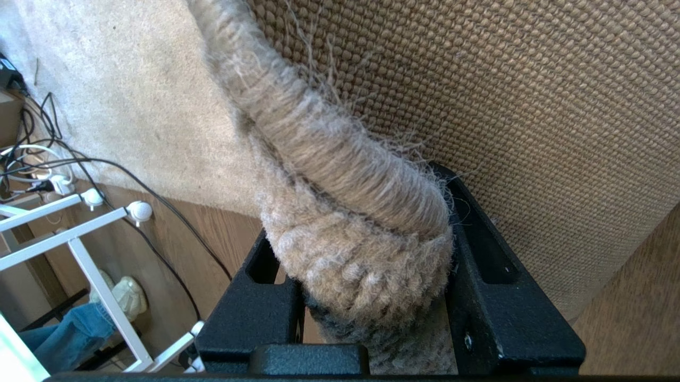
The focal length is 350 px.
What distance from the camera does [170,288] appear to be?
46.55 inches
